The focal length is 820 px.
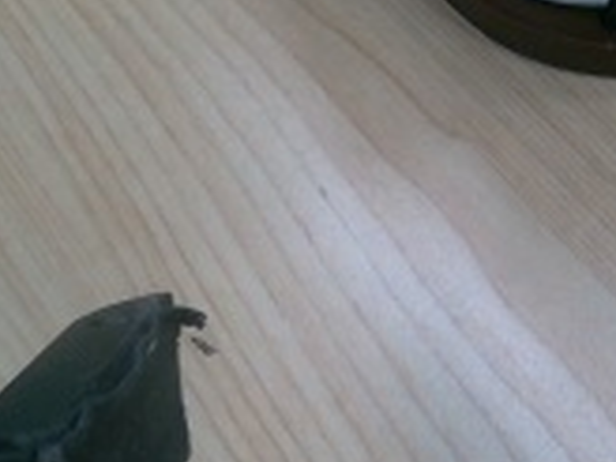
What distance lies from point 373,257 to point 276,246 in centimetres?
2.2

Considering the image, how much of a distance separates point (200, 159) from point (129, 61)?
0.124ft

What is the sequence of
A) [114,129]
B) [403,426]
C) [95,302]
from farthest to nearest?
[114,129] > [95,302] > [403,426]

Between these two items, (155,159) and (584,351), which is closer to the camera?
(584,351)

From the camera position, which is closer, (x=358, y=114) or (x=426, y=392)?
(x=426, y=392)

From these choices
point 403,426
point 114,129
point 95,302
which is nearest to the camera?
point 403,426

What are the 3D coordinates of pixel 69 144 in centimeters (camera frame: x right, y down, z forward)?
(-5.8, -2.1, 21.0)

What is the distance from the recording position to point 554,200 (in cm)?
18.2

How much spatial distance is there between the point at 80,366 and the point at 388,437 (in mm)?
93

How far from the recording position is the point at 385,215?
18.7cm

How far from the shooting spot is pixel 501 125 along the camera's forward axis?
7.62 inches

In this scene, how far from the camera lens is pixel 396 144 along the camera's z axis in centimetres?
19.6

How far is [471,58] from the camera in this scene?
20.5cm

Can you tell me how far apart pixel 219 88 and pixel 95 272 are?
0.183ft

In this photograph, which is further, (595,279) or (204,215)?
(204,215)

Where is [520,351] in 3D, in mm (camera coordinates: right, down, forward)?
(45, 25, 166)

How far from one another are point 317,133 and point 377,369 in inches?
2.46

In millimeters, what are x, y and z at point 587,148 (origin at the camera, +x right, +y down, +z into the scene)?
(66, -19, 187)

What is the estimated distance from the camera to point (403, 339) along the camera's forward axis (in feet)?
0.56

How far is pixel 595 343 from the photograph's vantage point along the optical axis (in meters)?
0.16

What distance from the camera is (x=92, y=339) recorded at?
0.291 ft

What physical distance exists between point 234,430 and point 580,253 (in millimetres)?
83

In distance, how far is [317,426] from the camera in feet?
0.54
